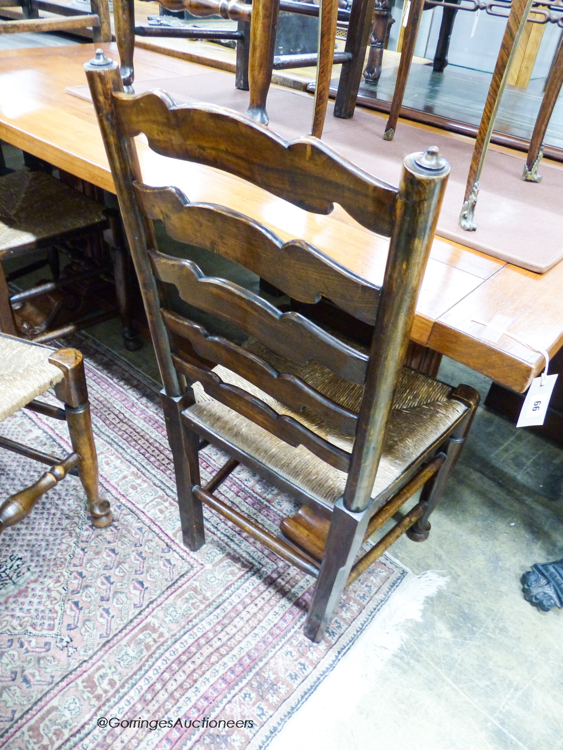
- Distance from the ladderback chair at pixel [287, 355] to the wavy chair slat at pixel [259, 155]? I need it in cm. Tell me briefly.
- roughly 27.3 cm
- Looking at the turned leg at pixel [82, 430], how wide is it? I need it in cm. Tell me briefly.
- About 4.5 cm across.
- How far is the wavy chair slat at pixel [259, 155] from me, looking through this camera? I need it in cm. Answer in a sentence.
- Its depth is about 82.2 cm.
- How long do you think the wavy chair slat at pixel [259, 155] is? I need it in cm. Tell me briefly.
- Around 34.6 cm long.
